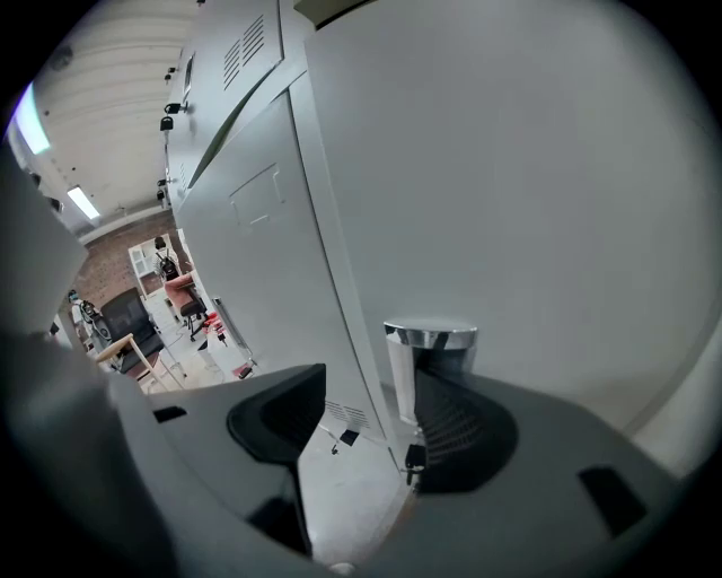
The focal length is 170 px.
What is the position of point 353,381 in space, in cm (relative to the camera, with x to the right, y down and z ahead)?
(-1.0, 9.5, 15.8)

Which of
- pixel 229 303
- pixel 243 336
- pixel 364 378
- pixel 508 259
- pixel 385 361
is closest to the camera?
pixel 508 259

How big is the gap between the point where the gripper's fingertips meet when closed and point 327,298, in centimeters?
5.2

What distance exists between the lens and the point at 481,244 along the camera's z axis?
0.065m

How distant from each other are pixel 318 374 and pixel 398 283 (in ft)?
0.214

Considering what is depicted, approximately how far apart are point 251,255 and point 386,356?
0.148 m

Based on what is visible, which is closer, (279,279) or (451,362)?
(451,362)

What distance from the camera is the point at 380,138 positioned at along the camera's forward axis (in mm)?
65

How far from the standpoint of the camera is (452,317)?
0.095 meters

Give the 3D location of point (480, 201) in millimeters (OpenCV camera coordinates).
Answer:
(48, -35, 58)

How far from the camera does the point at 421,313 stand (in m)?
0.094

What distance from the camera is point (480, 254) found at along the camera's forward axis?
6.7 centimetres

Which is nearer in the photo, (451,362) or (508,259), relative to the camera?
(508,259)

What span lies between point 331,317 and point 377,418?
0.148m

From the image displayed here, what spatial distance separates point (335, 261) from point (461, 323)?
3.57 inches

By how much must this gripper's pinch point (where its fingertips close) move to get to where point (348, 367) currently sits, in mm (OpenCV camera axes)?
(-8, 24, 45)

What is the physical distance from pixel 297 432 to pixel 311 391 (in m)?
0.022

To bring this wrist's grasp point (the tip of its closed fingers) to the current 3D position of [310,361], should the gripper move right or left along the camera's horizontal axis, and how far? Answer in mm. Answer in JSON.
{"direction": "left", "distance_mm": 51}

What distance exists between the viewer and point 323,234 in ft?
0.341

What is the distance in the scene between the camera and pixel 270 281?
14.5 cm

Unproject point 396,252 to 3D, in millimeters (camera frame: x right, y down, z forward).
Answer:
(17, -17, 86)

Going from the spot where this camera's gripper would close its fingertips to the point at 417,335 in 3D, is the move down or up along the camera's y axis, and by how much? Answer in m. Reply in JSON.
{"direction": "up", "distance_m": 0.022}

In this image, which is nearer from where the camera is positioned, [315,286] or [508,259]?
[508,259]

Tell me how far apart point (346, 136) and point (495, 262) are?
0.094 m

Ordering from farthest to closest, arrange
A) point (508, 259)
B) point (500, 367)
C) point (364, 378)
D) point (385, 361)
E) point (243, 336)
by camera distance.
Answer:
point (243, 336) > point (364, 378) > point (385, 361) > point (500, 367) > point (508, 259)

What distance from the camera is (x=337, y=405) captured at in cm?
20.1

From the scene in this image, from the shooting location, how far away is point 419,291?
0.090 meters
